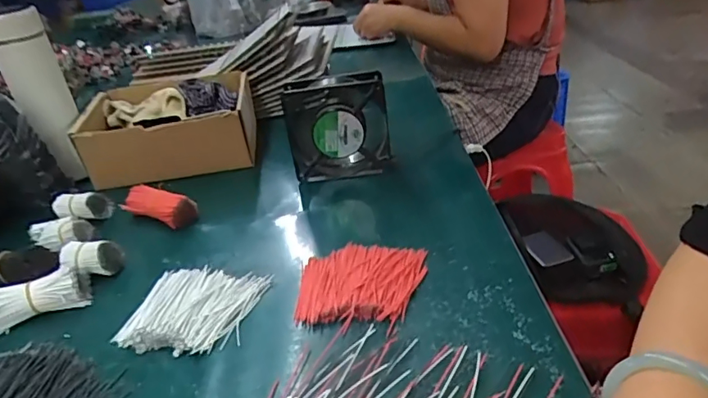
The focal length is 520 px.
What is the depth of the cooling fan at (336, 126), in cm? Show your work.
Endpoints: (329, 75), (345, 178)
Physical span ≈ 12.4 cm
Apparent span = √((345 − 329)² + (178 − 75)²) = 104 px
Depth = focal length × physical span ÷ apparent span = 520 × 12.4 ÷ 104 = 62.0 cm
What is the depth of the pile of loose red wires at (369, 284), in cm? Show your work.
Endpoints: (301, 275), (426, 274)
Physical span ≈ 11.1 cm
Apparent span = √((426 − 301)² + (275 − 274)²) = 125 px
Depth = focal length × physical span ÷ apparent span = 520 × 11.1 ÷ 125 = 46.2 cm
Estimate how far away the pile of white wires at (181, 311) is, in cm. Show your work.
Endpoints: (111, 341), (272, 277)
Physical span ≈ 15.3 cm
Apparent span = √((272 − 111)² + (341 − 277)²) = 173 px
Depth = focal length × physical span ÷ apparent span = 520 × 15.3 ÷ 173 = 46.0 cm
